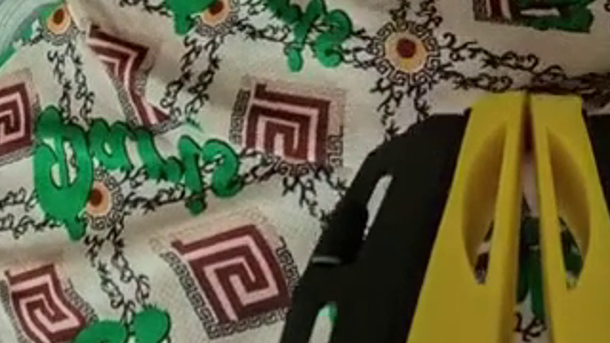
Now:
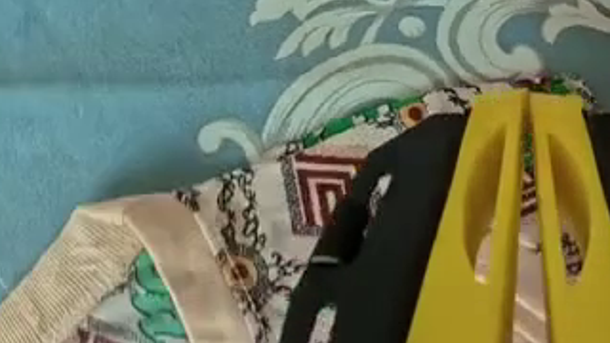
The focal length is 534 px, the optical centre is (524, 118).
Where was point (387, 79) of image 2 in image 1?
out of view
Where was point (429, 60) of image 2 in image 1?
out of view
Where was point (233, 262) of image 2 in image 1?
out of view
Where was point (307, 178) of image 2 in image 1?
out of view
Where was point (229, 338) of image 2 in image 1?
out of view
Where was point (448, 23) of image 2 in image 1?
out of view
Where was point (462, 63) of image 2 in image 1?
out of view
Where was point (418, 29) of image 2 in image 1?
out of view
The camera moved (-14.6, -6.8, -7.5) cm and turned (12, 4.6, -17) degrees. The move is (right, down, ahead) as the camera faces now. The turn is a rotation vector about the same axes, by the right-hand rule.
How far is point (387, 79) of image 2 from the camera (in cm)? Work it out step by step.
In image 1: out of view, so can't triangulate
Depth by eye ≈ 25.5 cm
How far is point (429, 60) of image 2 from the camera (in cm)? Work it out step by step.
In image 1: out of view, so can't triangulate
Depth by eye ≈ 26.7 cm
